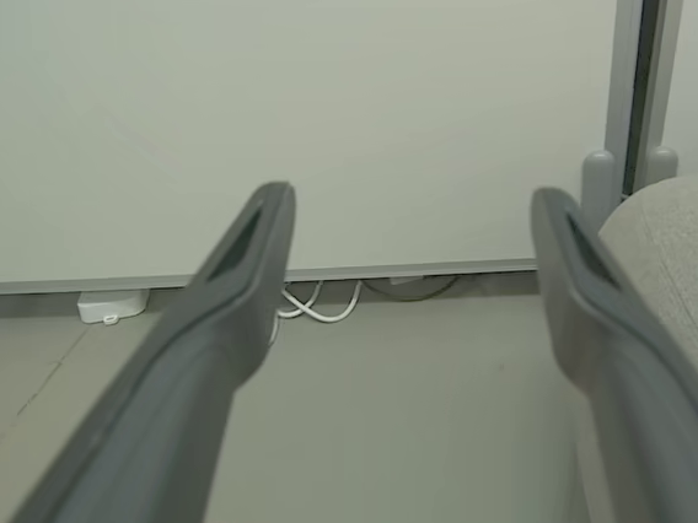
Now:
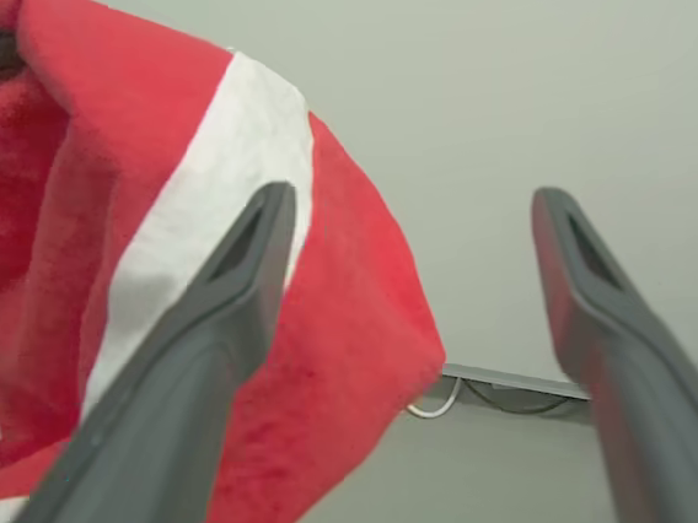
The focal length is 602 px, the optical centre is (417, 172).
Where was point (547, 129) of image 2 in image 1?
[389, 27]
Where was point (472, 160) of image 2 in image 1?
[325, 69]
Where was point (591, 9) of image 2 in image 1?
out of view
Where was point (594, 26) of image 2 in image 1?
out of view
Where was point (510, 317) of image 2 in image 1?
[390, 213]
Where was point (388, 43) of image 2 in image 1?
out of view
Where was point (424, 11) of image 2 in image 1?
out of view
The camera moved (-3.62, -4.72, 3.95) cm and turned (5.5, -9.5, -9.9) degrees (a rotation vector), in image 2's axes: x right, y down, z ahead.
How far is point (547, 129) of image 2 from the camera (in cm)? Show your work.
Same point in image 1: (389, 27)
Lens distortion: small
Without the rotation = (389, 27) rotated by (-5.5, 9.5, 9.9) degrees = (509, 92)
Parallax in x = 509 - 547 = -38 px
Pixels from centre = 509 - 417 = 92 px
Depth = (focal length * move right - pixels from centre * move ahead) / parallax = (602 * (-3.62) - 92 * 3.95) / (-38) = (-2179.24 - 363.4) / (-38) = -2542.64 / (-38) = 66.9 cm
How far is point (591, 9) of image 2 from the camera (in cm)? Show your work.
Same point in image 1: out of view, so can't triangulate
Estimated depth: about 61.2 cm
